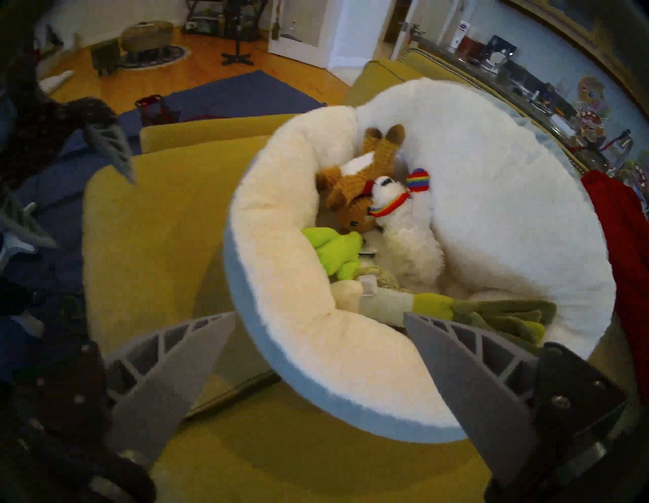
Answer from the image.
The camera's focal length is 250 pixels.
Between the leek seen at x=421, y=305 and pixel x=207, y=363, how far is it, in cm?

Best guess: 23 cm.

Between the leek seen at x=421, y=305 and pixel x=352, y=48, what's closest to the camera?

The leek seen at x=421, y=305, it seems.

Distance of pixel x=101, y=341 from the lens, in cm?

Depth: 32 cm.

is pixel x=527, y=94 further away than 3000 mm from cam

no

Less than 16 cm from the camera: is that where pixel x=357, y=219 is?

no

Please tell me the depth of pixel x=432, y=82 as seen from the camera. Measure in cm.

32 cm or so.

